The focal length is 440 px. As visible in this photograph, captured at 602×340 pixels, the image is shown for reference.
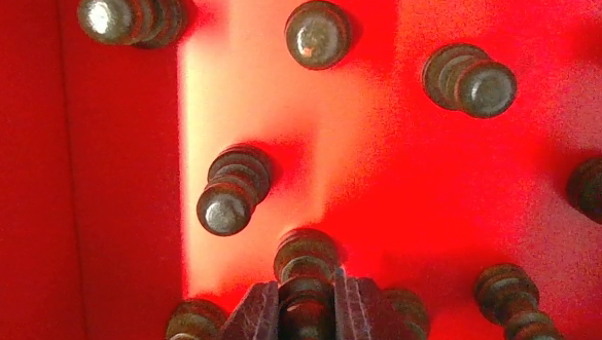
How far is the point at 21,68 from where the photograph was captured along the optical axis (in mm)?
94

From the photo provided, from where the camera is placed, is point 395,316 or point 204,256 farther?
point 204,256

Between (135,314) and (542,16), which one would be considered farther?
(135,314)

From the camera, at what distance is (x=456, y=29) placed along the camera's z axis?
101 millimetres

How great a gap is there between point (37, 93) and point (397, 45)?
0.084 meters

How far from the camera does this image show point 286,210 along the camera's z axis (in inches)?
4.68

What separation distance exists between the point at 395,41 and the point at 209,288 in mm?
84

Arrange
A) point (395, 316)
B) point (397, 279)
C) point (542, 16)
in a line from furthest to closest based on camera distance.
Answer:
point (397, 279)
point (542, 16)
point (395, 316)

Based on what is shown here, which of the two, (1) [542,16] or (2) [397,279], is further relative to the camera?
(2) [397,279]

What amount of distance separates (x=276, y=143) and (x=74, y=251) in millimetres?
65

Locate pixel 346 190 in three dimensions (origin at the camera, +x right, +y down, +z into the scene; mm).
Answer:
(12, 5, 116)

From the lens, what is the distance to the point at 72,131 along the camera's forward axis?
0.115 meters

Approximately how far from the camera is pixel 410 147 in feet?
0.365

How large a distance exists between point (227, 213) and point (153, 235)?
4.2cm

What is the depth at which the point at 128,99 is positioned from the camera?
11.1 centimetres

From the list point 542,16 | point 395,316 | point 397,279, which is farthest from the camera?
point 397,279

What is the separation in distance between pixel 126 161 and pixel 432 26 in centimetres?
8.5

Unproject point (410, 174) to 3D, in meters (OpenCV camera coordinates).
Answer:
(0.028, 0.001, 0.114)

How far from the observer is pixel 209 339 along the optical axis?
0.398ft

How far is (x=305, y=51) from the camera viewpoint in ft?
0.274

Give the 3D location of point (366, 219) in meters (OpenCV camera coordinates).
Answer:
(0.017, 0.013, 0.118)

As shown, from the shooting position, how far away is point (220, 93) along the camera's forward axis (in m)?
0.110

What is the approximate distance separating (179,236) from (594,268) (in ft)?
0.372
